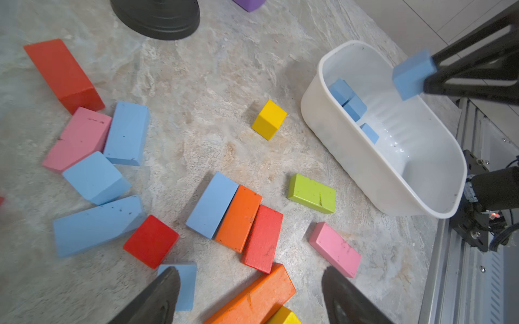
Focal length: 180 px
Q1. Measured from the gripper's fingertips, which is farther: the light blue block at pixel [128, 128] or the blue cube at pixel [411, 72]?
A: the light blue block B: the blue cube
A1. B: the blue cube

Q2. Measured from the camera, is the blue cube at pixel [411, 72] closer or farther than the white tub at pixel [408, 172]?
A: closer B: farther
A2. A: closer

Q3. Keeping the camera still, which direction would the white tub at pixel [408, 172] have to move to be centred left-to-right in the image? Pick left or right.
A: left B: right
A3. A: left

